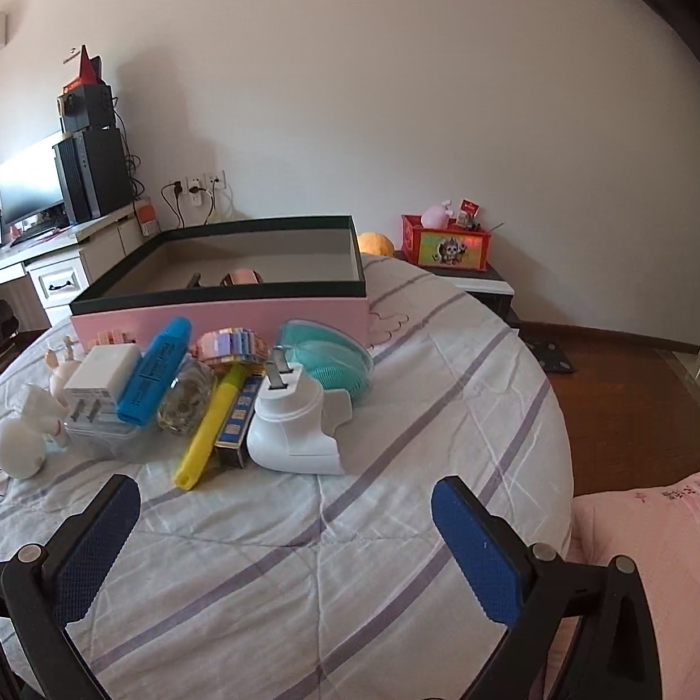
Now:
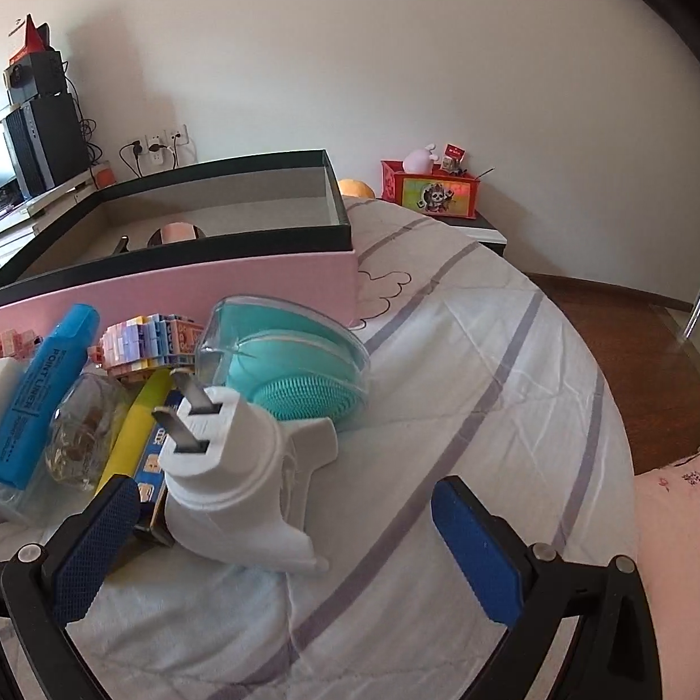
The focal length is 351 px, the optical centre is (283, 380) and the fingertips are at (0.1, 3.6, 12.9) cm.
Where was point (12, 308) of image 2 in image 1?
[107, 315]
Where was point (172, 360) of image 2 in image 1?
[249, 358]
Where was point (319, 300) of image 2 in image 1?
[345, 327]
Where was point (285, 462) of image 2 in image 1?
[324, 404]
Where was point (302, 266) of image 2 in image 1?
[333, 306]
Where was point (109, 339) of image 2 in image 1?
[206, 341]
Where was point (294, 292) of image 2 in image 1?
[329, 321]
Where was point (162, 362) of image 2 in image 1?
[243, 358]
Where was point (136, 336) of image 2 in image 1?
[228, 340]
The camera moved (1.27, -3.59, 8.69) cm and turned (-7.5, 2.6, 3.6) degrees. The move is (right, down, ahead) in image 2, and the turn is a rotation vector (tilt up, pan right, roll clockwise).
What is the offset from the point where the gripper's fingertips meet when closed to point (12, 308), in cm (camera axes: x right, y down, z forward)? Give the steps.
Same point in image 1: (107, 315)
Lens distortion: too large to triangulate
Depth by eye ~ 18.4 cm
Right of the camera ~ -18.7 cm
Down from the camera ~ -5.0 cm
Offset = (right, down, depth) - fingertips = (-18.7, -5.0, 18.4) - (0.1, 3.6, 12.9) = (-18.8, -8.6, 5.5) cm
Between the fingers? no
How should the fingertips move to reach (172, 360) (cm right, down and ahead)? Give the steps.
Same point in image 1: (249, 358)
Lens distortion: too large to triangulate
Depth by eye ~ 14.8 cm
Right of the camera = (x - centre x) * depth / focal length = (172 - 283) * 14.8 / 351 = -4.7 cm
Down from the camera = (y - centre y) * depth / focal length = (360 - 380) * 14.8 / 351 = -0.8 cm
Offset = (right, down, depth) - fingertips = (-4.7, -0.8, 14.8) - (0.1, 3.6, 12.9) = (-4.8, -4.4, 1.9) cm
Between the fingers? no
